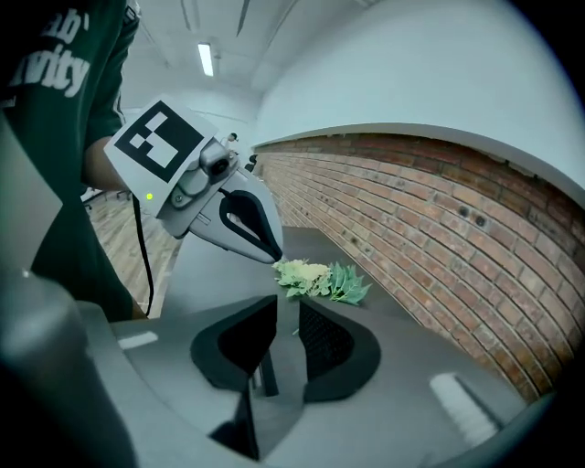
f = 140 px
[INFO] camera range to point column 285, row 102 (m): 1.482
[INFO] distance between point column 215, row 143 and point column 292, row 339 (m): 0.392
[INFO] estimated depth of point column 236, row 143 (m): 3.495
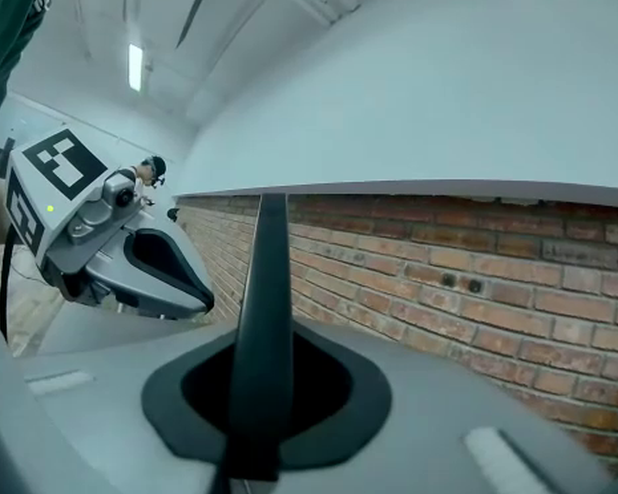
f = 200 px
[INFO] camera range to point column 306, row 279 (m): 0.851
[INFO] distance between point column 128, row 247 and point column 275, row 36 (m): 2.404
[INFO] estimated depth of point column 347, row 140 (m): 0.690
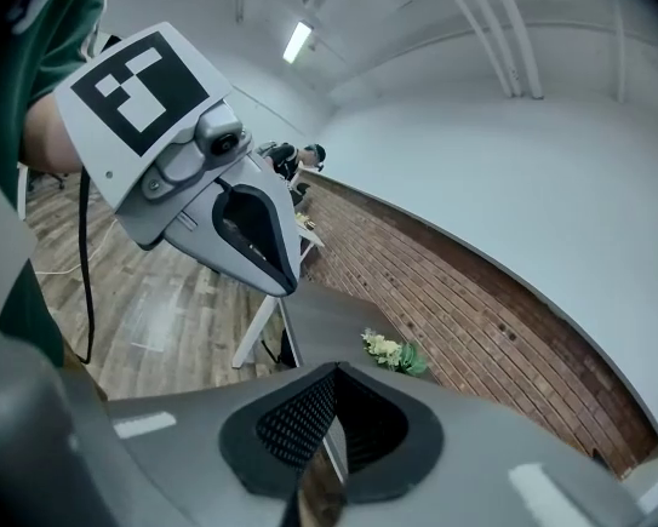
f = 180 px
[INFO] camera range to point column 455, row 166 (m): 1.045
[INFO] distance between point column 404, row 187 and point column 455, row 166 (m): 0.421
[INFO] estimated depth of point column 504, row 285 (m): 0.723
